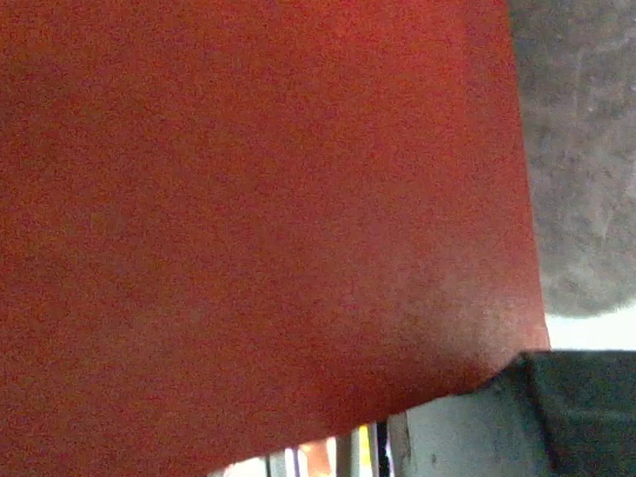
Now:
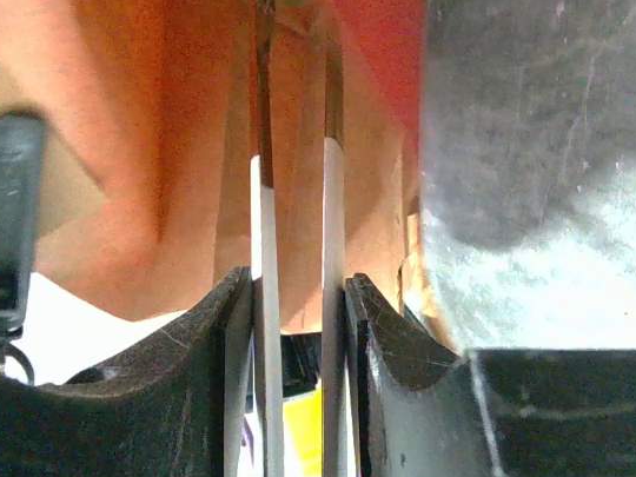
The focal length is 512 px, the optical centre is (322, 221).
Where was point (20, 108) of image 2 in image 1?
moved
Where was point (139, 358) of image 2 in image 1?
on the gripper
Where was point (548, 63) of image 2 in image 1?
[613, 48]
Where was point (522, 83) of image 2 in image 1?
[580, 73]
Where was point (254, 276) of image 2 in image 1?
moved
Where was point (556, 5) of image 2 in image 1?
out of view
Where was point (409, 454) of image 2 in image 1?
on the gripper
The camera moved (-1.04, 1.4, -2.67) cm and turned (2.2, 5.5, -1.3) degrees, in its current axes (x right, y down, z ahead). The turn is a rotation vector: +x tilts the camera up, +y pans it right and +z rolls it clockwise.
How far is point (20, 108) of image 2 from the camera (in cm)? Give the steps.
Same point in image 1: it moved, so can't triangulate
Depth by eye: about 17.0 cm
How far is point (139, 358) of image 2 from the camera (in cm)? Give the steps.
Same point in image 1: it moves with the camera, so can't triangulate
Depth by eye: about 8.3 cm
